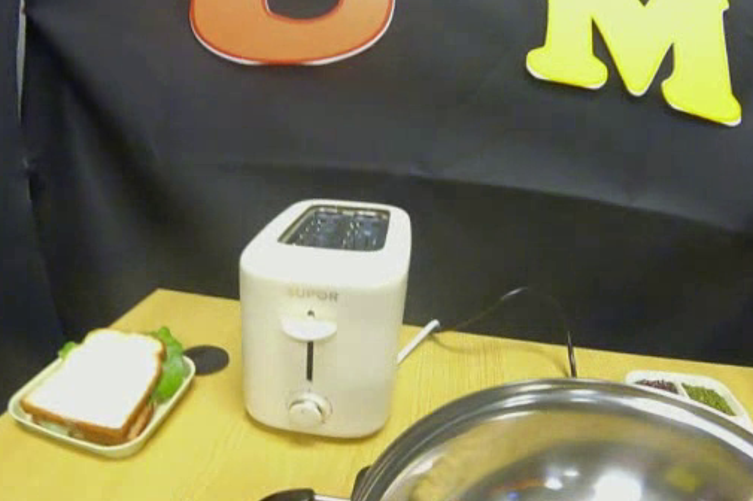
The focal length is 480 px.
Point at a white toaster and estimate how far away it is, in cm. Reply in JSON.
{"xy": [327, 260], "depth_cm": 33.2}
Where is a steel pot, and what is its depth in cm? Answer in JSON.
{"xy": [606, 446], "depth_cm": 26.2}
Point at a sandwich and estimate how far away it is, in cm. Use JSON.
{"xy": [94, 401], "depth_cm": 33.7}
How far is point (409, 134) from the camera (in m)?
0.568
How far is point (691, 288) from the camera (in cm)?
58.4
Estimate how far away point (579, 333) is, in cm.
65.7
